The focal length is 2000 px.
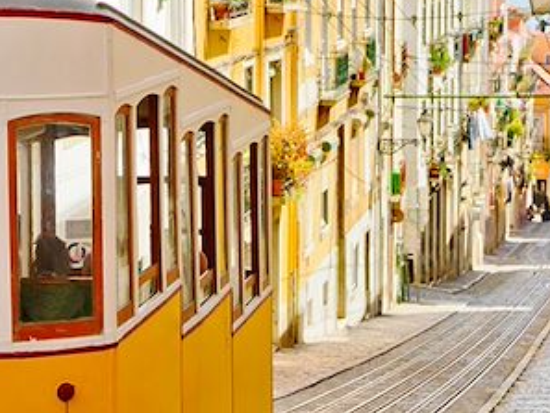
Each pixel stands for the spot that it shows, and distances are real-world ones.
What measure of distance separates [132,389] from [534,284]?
3965 centimetres

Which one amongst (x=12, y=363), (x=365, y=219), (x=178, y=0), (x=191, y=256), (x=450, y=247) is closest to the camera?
(x=12, y=363)

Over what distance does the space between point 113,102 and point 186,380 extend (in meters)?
1.99

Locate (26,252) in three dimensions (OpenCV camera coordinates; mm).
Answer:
(-1057, 197, 8514)

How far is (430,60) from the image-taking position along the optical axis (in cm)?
4778

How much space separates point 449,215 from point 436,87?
421 centimetres

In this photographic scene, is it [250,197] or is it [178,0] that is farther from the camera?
[178,0]

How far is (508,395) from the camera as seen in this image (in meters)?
22.7

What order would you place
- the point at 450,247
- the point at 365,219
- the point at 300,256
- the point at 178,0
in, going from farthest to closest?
1. the point at 450,247
2. the point at 365,219
3. the point at 300,256
4. the point at 178,0

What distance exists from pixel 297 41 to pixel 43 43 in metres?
23.2

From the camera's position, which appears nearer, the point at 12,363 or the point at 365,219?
the point at 12,363

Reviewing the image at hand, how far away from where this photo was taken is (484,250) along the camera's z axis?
63956mm

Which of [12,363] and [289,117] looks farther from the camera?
[289,117]

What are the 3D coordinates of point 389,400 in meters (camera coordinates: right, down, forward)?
(1.27, 2.15, 22.26)

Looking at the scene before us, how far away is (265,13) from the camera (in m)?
29.3

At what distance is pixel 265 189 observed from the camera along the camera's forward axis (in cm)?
1211

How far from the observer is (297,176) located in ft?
90.5

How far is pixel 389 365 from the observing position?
88.0 feet

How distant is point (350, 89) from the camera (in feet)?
118

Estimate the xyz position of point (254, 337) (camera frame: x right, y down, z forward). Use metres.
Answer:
(-0.12, 0.80, 12.23)

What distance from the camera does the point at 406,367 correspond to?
87.7 ft

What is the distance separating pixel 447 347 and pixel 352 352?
228 cm

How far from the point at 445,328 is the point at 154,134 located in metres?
25.2
